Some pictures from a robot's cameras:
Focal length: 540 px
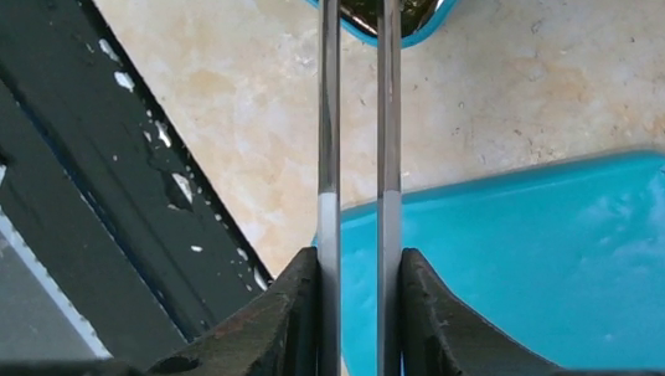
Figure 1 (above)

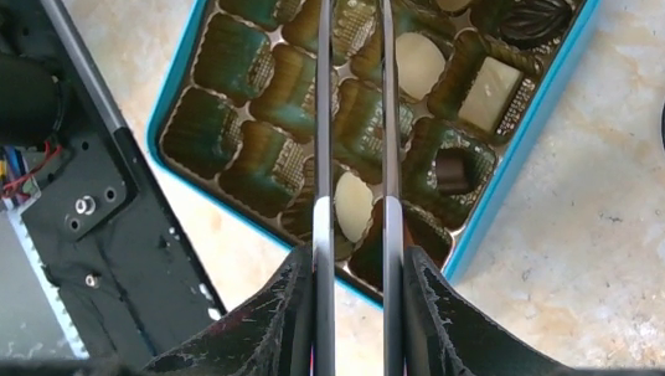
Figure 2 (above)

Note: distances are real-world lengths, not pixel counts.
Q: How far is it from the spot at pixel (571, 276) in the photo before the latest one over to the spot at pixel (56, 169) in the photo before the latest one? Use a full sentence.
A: The spot at pixel (571, 276) in the photo before the latest one and the spot at pixel (56, 169) in the photo before the latest one are 27.4 cm apart.
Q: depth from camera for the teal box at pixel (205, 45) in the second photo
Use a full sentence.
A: The range from the camera to the teal box at pixel (205, 45) in the second photo is 29.5 cm.
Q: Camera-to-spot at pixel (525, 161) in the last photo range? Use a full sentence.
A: The distance from the camera to the spot at pixel (525, 161) in the last photo is 27.4 cm.
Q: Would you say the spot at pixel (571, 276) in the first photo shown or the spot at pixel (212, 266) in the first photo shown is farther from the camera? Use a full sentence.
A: Between the spot at pixel (571, 276) in the first photo shown and the spot at pixel (212, 266) in the first photo shown, the object deeper in the scene is the spot at pixel (212, 266) in the first photo shown.
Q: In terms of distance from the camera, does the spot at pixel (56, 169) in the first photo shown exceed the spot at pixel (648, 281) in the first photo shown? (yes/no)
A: Yes
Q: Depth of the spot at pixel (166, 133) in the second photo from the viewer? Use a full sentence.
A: The spot at pixel (166, 133) in the second photo lies at roughly 30.5 cm from the camera.
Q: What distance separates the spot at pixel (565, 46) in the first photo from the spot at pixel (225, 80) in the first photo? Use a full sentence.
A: The distance separating the spot at pixel (565, 46) in the first photo and the spot at pixel (225, 80) in the first photo is roughly 15.9 cm.
